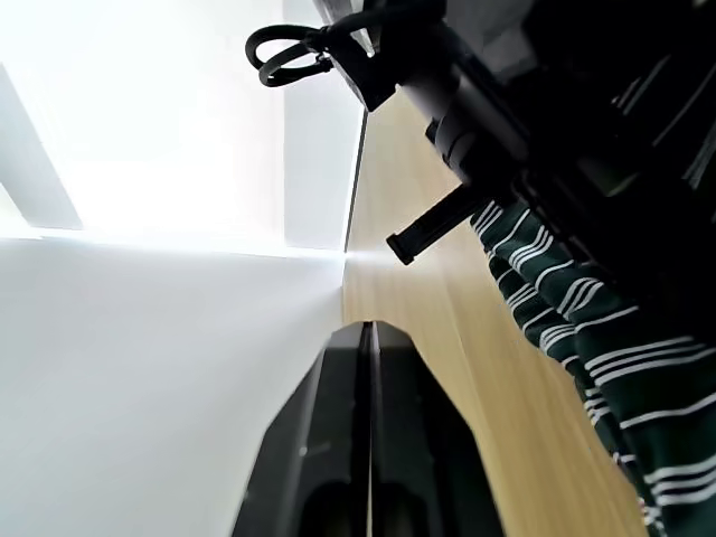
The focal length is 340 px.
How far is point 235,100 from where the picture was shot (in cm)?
68.1

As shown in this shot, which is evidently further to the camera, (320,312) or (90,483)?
(320,312)

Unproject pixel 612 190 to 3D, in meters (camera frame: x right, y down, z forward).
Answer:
(0.078, -0.032, 0.106)

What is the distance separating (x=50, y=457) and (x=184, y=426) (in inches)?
8.20

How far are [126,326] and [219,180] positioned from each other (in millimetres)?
377

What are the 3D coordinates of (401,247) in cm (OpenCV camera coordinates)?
(1.8, -2.1, 15.6)

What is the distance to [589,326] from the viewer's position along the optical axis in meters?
0.142

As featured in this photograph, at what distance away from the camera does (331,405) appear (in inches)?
2.54

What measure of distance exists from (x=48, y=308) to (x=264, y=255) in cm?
45.9

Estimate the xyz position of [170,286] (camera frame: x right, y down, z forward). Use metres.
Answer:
(-0.448, -0.014, 0.790)

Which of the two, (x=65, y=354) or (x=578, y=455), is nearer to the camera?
(x=578, y=455)

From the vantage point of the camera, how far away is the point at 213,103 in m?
0.682

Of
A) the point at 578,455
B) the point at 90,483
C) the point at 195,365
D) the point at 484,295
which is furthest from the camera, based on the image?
the point at 195,365

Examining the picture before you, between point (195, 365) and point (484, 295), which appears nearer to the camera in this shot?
point (484, 295)

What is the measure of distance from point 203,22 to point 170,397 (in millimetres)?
686

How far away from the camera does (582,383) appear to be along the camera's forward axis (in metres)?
0.147

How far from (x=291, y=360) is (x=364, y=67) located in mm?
675

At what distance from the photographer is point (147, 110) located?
26.67 inches

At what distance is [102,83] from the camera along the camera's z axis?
0.636 metres

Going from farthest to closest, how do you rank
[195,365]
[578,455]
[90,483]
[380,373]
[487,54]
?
[195,365] → [90,483] → [578,455] → [487,54] → [380,373]

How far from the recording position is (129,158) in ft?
2.410

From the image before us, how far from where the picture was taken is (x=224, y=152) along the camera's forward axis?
748mm

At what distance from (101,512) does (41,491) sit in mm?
105
